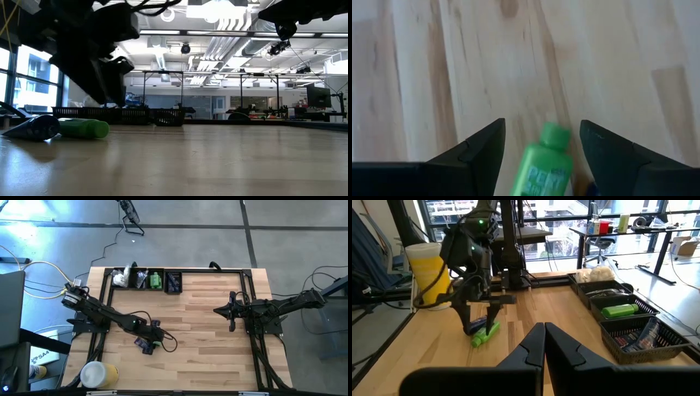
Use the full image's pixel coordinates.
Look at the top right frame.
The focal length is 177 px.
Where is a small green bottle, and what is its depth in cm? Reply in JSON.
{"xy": [543, 163], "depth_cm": 12.8}
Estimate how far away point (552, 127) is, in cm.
13.7
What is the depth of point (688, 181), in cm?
4.2
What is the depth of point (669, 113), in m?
0.159
